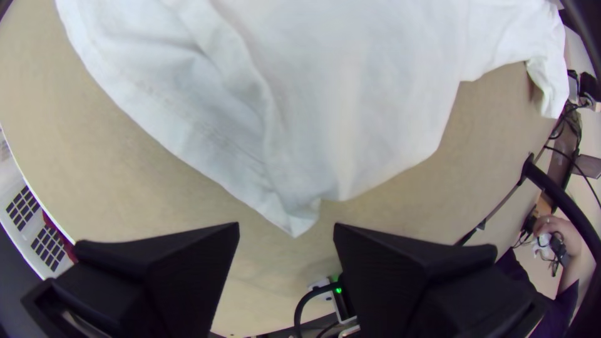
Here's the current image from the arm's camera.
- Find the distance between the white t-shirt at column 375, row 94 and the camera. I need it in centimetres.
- As far as I can tell, the white t-shirt at column 375, row 94 is 11.9 cm from the camera.
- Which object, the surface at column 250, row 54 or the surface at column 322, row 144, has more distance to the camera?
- Of the surface at column 250, row 54 and the surface at column 322, row 144, the one farther from the camera is the surface at column 322, row 144.
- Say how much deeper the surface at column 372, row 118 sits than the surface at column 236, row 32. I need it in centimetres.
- Measured from the camera, the surface at column 372, row 118 sits behind the surface at column 236, row 32 by 3.3 cm.
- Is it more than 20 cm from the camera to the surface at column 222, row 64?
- No
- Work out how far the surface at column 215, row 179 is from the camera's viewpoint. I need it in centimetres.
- The surface at column 215, row 179 has a depth from the camera of 13.6 cm.
